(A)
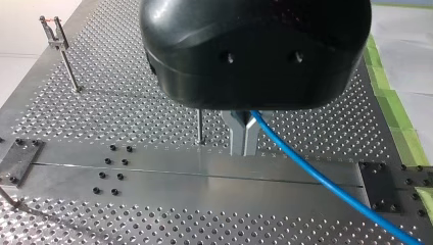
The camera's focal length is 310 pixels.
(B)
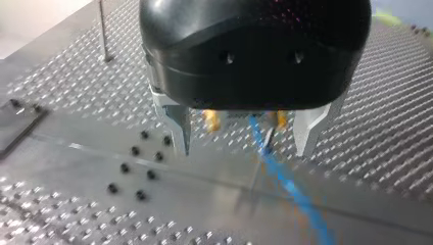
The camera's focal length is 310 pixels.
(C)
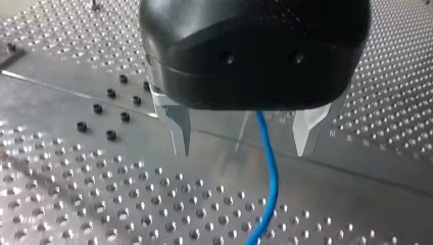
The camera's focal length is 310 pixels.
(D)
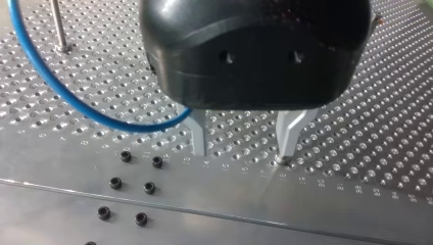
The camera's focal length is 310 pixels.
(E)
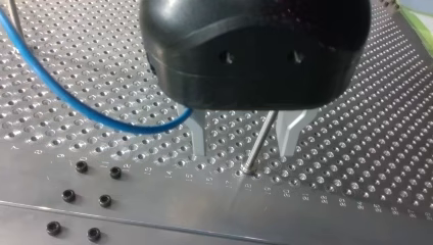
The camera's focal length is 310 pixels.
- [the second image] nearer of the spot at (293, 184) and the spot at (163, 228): the spot at (163, 228)
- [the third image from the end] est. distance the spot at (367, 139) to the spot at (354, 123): 2.7 centimetres
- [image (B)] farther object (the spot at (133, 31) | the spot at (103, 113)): the spot at (133, 31)
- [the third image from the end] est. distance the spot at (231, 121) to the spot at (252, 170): 7.3 centimetres
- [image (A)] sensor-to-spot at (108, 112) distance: 63.6 centimetres
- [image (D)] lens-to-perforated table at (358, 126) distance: 39.3 centimetres
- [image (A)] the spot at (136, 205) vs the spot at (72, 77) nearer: the spot at (136, 205)
